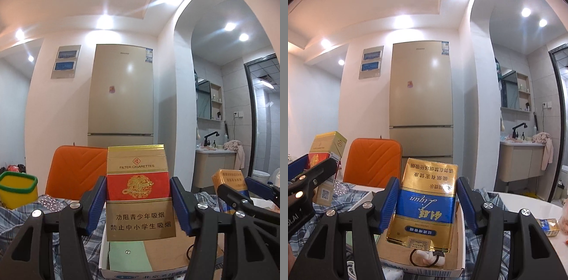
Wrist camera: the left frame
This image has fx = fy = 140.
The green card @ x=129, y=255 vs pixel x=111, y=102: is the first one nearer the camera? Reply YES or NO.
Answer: YES
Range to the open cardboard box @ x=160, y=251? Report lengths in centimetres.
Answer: 19.9 centimetres from the camera.
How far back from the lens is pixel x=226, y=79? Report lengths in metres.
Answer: Approximately 1.833 metres.
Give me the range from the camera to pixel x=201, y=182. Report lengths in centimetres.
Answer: About 134.3 centimetres.
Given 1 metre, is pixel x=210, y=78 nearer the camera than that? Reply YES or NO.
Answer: NO
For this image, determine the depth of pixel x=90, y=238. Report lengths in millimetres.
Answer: Looks like 225 millimetres.
